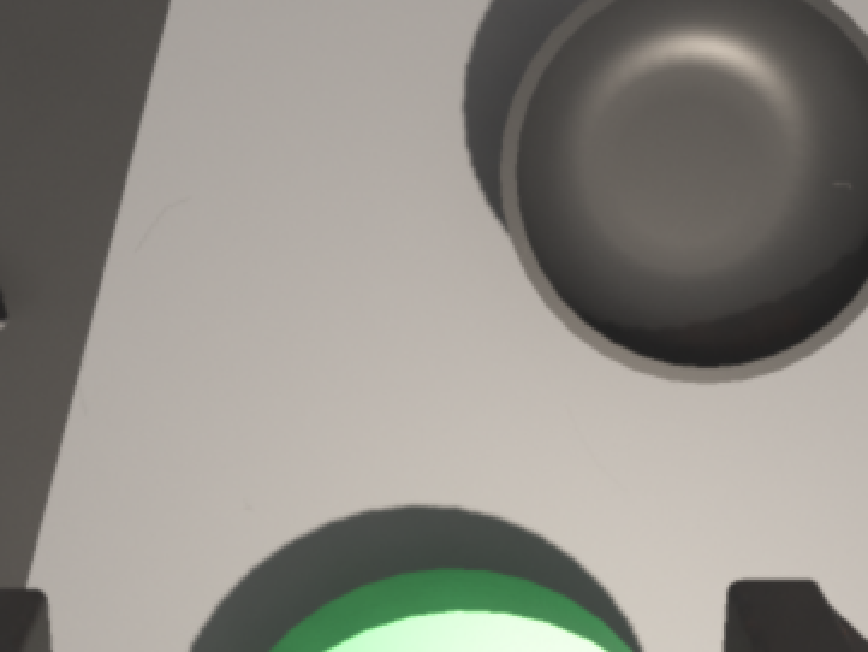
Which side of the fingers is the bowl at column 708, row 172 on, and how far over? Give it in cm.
right by 6.5 cm

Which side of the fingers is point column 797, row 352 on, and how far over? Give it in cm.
right by 7.9 cm

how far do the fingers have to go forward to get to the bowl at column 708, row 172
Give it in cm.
13.2 cm

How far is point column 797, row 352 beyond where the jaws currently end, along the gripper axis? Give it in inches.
4.3 in

